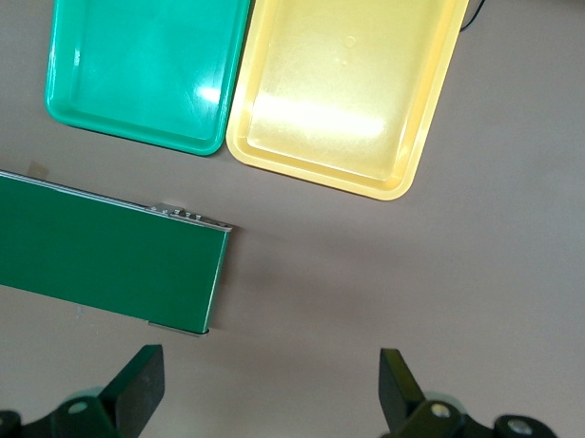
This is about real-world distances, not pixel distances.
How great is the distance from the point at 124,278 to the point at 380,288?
368 millimetres

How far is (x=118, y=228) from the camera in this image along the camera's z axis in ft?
1.600

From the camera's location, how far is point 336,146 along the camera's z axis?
529mm

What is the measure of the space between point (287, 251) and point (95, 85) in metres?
0.365

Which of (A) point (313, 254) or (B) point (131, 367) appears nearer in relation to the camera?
(B) point (131, 367)

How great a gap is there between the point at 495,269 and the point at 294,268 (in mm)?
304

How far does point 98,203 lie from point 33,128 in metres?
0.178

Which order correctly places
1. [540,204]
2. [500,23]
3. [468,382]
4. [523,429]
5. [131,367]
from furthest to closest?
[468,382] > [540,204] > [500,23] > [131,367] > [523,429]

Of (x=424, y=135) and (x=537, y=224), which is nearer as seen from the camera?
(x=424, y=135)

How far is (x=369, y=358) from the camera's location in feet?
1.892

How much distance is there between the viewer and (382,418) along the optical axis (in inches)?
23.32

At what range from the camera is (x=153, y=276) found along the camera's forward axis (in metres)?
0.497

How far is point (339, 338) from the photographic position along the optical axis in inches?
22.58

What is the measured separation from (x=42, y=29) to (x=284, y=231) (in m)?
0.442

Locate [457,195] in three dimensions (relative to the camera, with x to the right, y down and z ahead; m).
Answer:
(0.240, -0.035, 0.532)

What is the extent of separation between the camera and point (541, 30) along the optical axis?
49.4 centimetres

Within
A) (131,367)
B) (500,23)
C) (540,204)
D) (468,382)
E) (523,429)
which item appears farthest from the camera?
(468,382)

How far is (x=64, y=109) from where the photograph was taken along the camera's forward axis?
0.522 m

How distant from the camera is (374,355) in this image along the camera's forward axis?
0.575 meters

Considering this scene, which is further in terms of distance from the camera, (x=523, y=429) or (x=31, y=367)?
(x=31, y=367)

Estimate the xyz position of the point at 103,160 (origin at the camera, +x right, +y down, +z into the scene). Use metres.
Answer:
(-0.278, -0.087, 0.545)

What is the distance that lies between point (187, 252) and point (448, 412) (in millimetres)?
429

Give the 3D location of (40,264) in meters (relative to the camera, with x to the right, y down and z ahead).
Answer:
(-0.341, 0.062, 0.500)
